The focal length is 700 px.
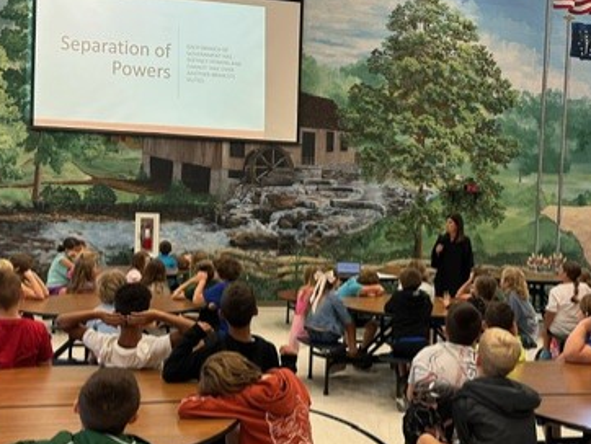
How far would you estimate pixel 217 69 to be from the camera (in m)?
11.0

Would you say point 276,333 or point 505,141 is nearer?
point 276,333

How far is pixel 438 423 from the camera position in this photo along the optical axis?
331 cm

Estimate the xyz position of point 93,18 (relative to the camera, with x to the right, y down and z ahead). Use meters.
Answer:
(-2.98, -3.02, 10.61)

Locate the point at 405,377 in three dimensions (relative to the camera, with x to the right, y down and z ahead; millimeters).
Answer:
(950, 1338, 5924)

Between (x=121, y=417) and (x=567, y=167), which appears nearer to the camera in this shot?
(x=121, y=417)

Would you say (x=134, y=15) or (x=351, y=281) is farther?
(x=134, y=15)

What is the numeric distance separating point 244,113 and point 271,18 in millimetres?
1571

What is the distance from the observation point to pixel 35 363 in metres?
3.65

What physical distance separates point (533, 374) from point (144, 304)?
2064 millimetres

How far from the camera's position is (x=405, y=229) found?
38.2 feet

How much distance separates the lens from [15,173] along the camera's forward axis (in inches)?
415

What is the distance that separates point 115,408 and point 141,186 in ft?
29.5

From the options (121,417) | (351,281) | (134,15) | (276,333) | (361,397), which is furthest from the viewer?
(134,15)

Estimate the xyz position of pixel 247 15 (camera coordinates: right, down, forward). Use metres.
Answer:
(-0.74, -3.24, 11.05)

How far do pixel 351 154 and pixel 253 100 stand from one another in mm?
1822

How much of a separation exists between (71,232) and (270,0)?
4.73 m

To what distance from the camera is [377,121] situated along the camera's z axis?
11549mm

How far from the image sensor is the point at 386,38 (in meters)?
11.6

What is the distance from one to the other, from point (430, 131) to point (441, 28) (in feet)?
5.79

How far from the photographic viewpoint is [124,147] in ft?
35.5

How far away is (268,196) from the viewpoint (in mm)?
11283

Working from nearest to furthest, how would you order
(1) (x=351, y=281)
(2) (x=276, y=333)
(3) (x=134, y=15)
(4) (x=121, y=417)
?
(4) (x=121, y=417) < (1) (x=351, y=281) < (2) (x=276, y=333) < (3) (x=134, y=15)
